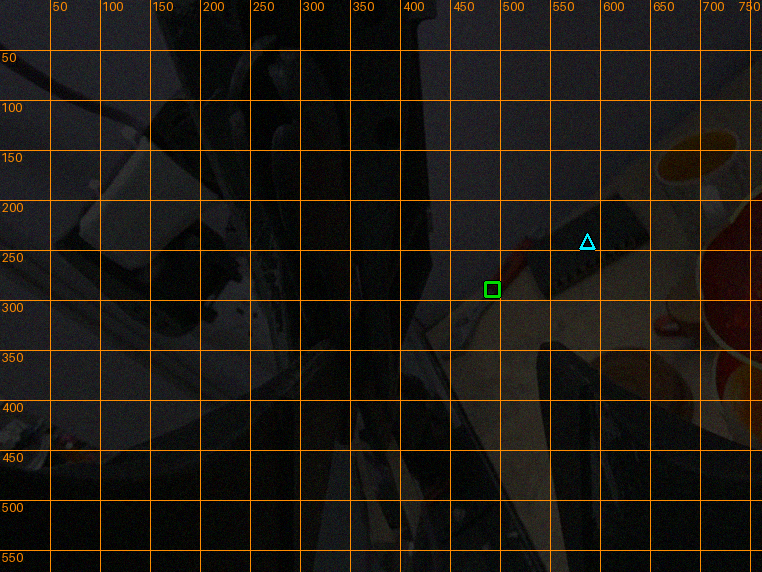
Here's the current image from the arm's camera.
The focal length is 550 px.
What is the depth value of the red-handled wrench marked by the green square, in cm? 82.0
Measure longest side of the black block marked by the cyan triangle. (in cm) 15.8
